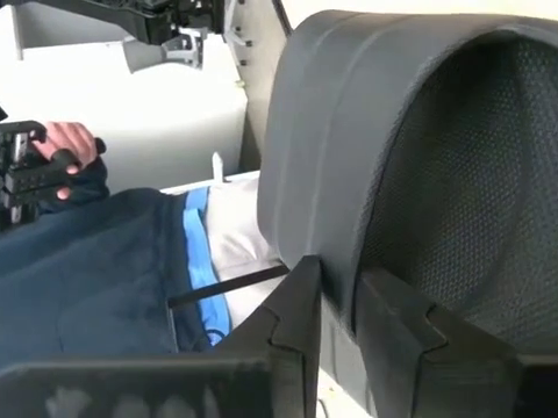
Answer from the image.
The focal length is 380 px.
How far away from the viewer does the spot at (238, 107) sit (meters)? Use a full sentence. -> Relative to the camera, the spot at (238, 107) sits at a depth of 3.644 m.
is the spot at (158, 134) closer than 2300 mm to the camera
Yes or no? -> no
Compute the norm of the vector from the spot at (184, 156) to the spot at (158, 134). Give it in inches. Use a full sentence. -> The real-world distance between the spot at (184, 156) and the spot at (158, 134) is approximately 12.2 in.
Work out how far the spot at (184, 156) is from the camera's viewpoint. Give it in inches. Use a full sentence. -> The camera is separated from the spot at (184, 156) by 149.6 in.
